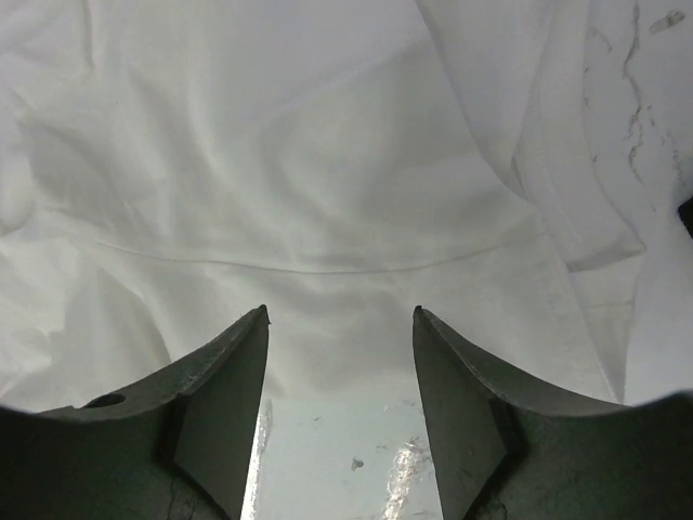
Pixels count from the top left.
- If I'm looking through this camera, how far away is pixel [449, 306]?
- About 19.3 centimetres from the camera.
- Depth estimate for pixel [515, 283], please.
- Approximately 18.5 centimetres.
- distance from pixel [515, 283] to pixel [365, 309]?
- Close to 6.8 centimetres.
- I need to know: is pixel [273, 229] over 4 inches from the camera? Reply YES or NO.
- YES
